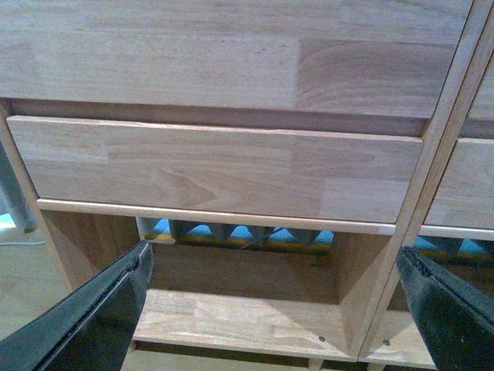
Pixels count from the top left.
[INFO] the drawer fronts length estimate: 54 cm
